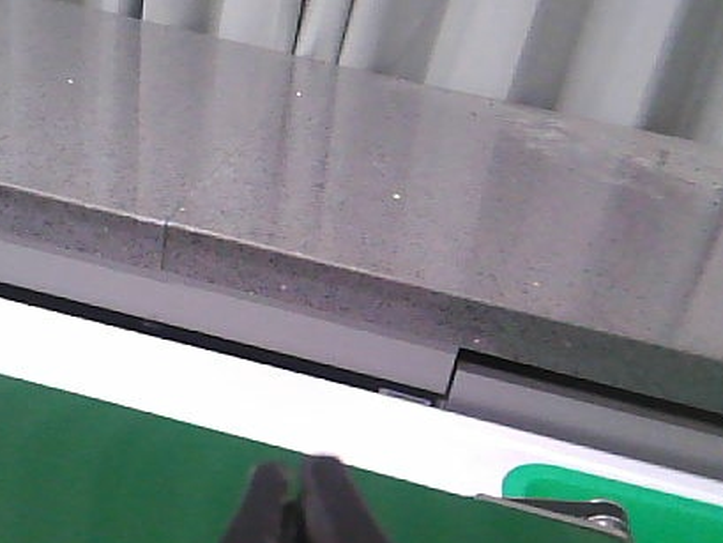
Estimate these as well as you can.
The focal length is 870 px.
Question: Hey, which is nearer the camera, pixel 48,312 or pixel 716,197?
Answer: pixel 48,312

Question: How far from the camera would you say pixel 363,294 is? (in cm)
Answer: 60.0 centimeters

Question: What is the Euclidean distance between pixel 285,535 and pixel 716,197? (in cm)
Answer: 92.1 centimeters

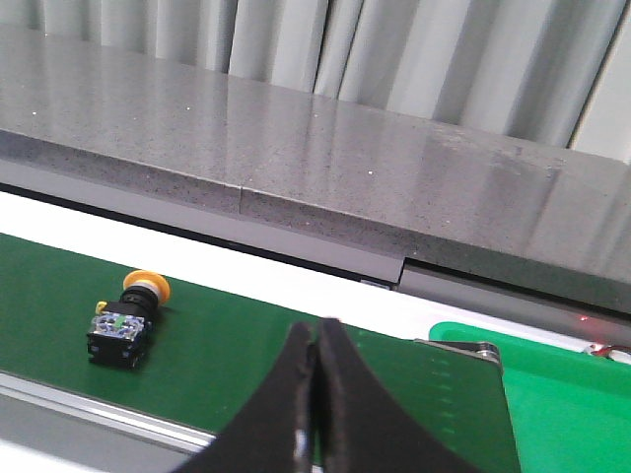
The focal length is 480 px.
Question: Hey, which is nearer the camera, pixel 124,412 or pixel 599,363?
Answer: pixel 124,412

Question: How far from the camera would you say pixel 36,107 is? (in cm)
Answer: 72.5 centimeters

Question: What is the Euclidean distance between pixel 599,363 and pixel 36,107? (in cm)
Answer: 80.6 centimeters

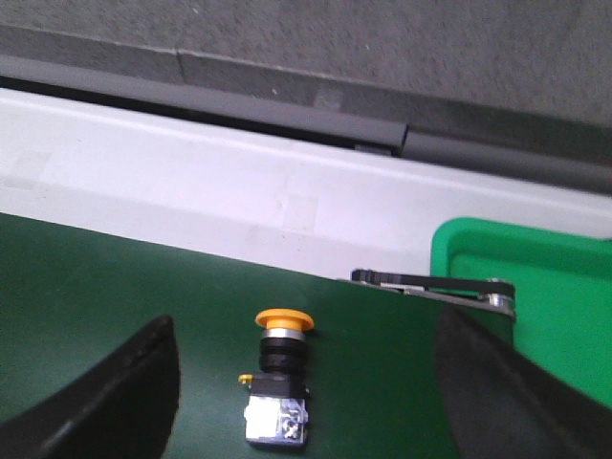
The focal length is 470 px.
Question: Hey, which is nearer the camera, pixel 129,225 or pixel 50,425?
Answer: pixel 50,425

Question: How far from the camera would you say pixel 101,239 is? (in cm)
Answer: 35.0 centimeters

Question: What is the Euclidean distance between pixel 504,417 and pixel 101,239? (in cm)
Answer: 32.6 centimeters

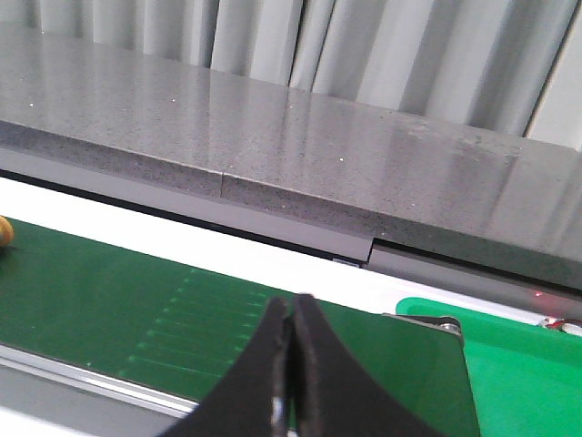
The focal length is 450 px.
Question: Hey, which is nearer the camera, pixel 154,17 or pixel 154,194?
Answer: pixel 154,194

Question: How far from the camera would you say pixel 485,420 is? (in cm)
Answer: 42.9 centimeters

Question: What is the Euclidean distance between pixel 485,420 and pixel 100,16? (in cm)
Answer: 121.3 centimeters

